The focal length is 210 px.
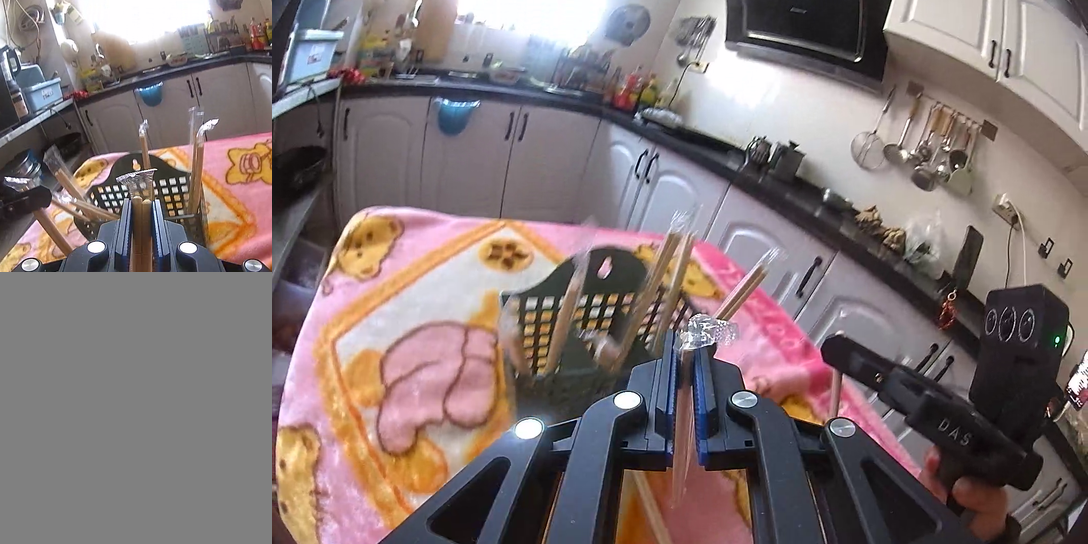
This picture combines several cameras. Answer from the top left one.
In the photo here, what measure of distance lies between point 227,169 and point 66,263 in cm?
45.4

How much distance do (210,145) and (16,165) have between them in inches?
32.36

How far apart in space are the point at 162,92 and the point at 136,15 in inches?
39.08

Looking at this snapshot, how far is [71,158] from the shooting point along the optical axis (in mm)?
1330

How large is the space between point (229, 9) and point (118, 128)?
149.5 cm

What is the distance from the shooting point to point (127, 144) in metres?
1.602

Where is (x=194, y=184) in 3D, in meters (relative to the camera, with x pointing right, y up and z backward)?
(0.057, -0.047, -0.201)

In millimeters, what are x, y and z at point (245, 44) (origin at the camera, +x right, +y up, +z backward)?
(937, 809, -1554)

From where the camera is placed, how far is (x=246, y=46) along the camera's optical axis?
1.549 metres

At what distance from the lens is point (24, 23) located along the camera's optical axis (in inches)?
56.60

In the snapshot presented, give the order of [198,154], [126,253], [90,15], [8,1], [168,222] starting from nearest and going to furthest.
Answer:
[126,253], [168,222], [198,154], [8,1], [90,15]

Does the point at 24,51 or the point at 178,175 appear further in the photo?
the point at 24,51

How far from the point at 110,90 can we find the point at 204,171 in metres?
1.123

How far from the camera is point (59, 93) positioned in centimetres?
143.1

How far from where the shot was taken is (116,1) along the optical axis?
1811 millimetres

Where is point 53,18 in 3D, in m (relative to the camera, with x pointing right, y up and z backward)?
(-0.735, 1.070, -1.600)

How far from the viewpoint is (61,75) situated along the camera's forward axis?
5.628 feet

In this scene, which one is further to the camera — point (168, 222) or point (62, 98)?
point (62, 98)

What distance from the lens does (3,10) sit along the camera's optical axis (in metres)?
1.255

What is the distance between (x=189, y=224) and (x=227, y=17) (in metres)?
2.002

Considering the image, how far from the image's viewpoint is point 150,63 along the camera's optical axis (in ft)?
6.246

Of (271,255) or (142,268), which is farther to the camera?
(271,255)

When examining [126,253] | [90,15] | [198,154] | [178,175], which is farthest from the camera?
[90,15]
